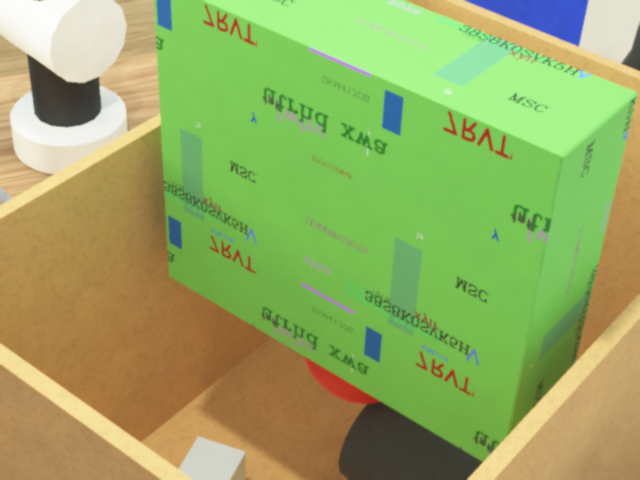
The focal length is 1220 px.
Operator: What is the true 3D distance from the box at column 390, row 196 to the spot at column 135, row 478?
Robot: 15.6 centimeters
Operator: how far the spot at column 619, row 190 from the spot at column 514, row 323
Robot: 24.7 centimeters
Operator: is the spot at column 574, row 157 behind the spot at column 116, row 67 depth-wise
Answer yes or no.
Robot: No
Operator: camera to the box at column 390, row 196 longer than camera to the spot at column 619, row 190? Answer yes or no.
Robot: No
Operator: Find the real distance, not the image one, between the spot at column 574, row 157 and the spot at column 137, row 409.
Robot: 35.8 centimeters
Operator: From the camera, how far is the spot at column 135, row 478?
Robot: 45.4 centimeters
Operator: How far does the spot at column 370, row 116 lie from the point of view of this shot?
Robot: 49.5 centimeters
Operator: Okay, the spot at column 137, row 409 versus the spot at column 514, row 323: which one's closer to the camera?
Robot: The spot at column 514, row 323
